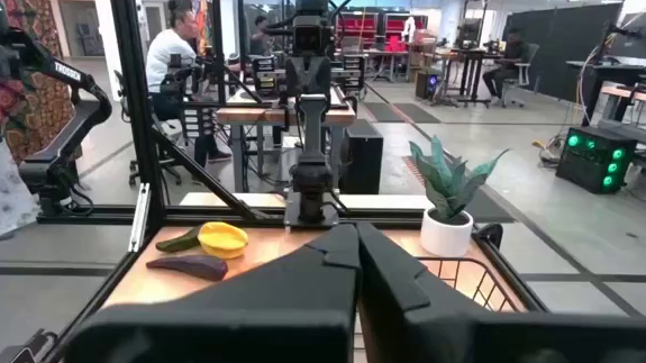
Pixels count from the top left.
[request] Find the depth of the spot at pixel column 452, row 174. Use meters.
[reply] 0.699 m.
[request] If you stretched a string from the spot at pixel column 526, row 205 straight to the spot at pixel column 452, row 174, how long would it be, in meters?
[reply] Looks like 2.560 m.
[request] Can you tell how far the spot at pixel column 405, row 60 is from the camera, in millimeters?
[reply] 5433 mm from the camera.
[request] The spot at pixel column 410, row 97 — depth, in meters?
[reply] About 5.703 m.
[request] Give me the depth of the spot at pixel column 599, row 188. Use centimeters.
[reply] 307.8 cm from the camera.
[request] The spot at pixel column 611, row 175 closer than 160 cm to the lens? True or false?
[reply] false
